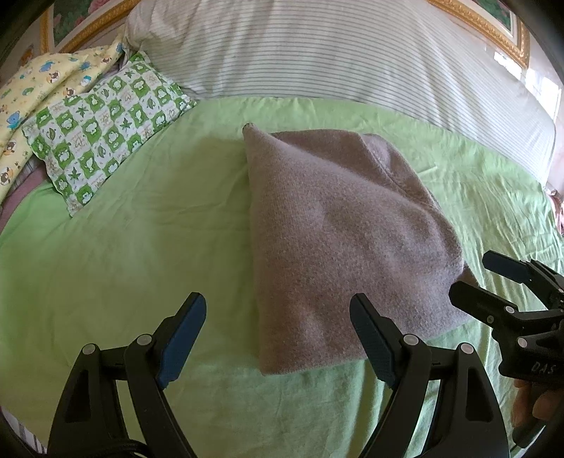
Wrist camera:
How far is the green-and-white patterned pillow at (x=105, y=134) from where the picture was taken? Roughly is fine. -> 0.28 m
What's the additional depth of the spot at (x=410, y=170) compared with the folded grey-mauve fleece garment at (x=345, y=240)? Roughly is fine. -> 0.07 m
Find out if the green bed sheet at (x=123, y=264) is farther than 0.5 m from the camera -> no
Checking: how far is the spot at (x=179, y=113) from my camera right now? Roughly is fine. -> 0.38 m
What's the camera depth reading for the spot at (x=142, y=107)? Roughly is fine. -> 0.32 m
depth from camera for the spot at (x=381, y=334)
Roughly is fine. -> 0.07 m
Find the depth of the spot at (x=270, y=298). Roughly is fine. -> 0.14 m
